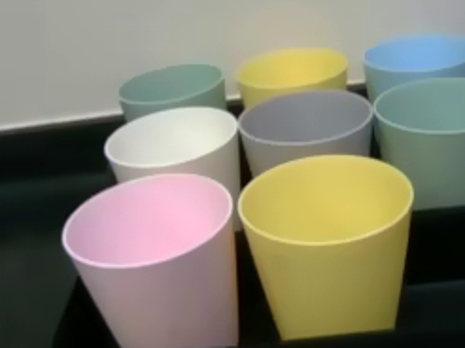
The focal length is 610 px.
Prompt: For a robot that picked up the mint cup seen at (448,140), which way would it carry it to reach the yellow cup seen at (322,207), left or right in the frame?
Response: Left.

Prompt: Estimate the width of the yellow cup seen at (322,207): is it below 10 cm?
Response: Yes.

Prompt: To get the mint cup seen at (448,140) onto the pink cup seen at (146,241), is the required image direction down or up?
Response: Down.

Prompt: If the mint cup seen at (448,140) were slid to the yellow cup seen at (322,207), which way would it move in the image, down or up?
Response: Down.

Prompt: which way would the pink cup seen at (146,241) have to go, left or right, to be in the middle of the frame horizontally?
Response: Right.

